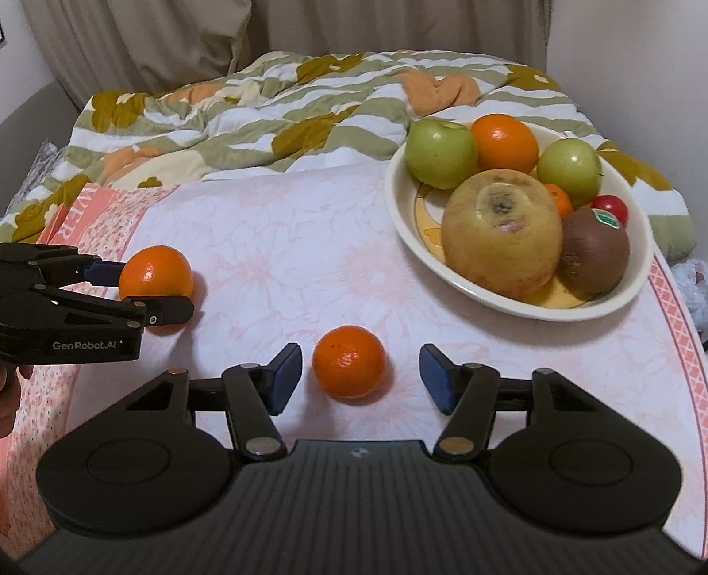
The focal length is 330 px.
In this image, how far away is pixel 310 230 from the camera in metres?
0.242

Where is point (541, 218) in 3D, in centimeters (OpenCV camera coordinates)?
(8.9, -2.6, 14.1)

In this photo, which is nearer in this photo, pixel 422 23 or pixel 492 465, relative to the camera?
pixel 492 465

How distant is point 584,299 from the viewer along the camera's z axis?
0.170m

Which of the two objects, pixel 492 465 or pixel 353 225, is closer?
pixel 492 465

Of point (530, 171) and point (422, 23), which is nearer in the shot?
point (530, 171)

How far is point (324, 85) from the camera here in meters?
0.826

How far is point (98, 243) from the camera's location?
279 mm

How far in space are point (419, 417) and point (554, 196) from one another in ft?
0.533

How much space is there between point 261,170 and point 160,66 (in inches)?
36.46

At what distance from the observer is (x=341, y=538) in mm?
35

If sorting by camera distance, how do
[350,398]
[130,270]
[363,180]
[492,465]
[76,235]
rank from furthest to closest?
[76,235], [363,180], [130,270], [350,398], [492,465]

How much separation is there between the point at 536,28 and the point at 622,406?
4.318 feet

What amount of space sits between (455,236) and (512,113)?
671mm

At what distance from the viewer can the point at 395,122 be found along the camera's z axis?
628 mm

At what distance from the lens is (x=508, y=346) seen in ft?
0.559

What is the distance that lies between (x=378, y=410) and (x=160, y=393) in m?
0.113

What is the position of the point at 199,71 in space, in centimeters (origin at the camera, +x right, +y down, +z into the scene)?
(-63.6, -80.7, 103.1)

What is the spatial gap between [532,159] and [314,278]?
0.596 ft

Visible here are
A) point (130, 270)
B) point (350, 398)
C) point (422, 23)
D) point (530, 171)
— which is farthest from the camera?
point (422, 23)

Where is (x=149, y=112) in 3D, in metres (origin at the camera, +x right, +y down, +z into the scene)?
(-0.632, -0.487, 0.767)

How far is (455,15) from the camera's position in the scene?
951mm

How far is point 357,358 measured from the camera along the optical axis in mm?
150
